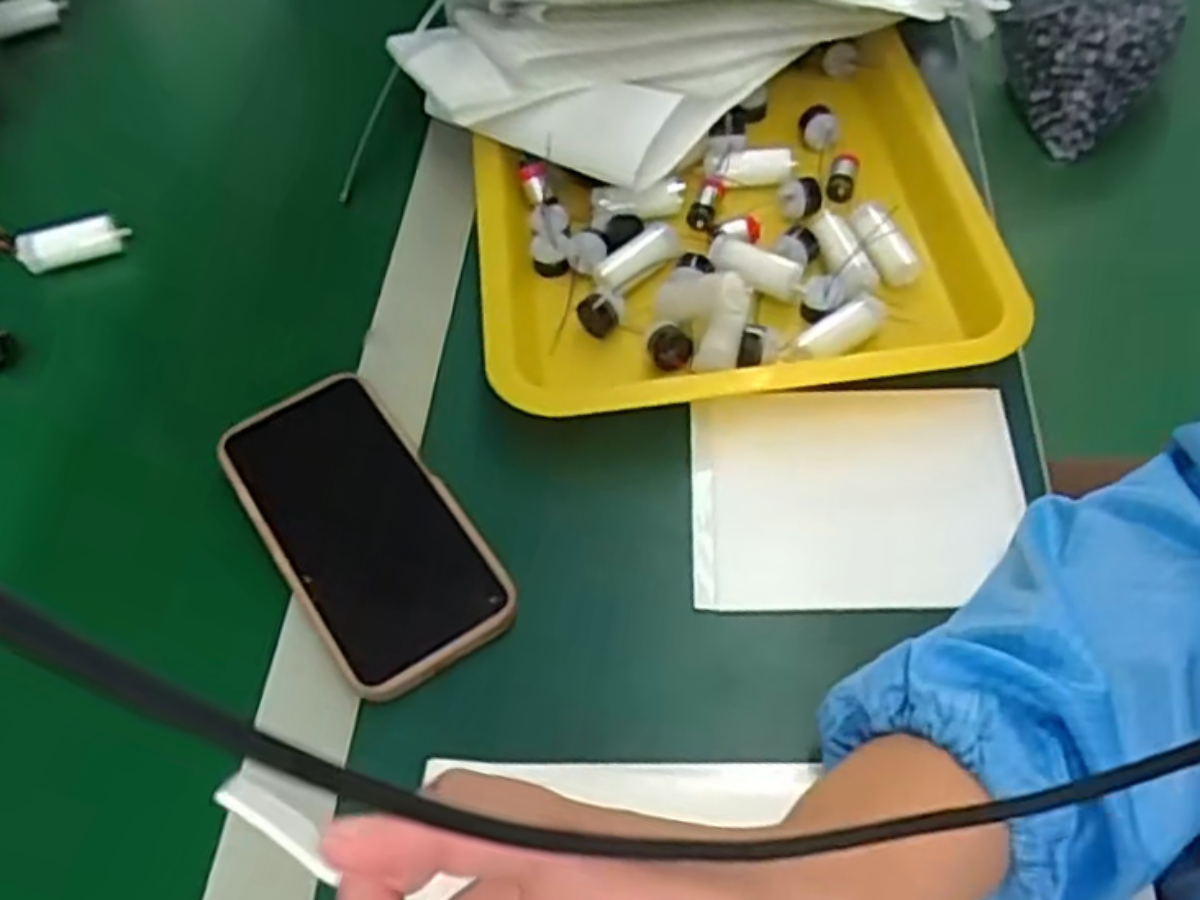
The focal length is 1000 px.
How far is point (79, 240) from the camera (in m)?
0.549
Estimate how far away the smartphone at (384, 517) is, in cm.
44.5
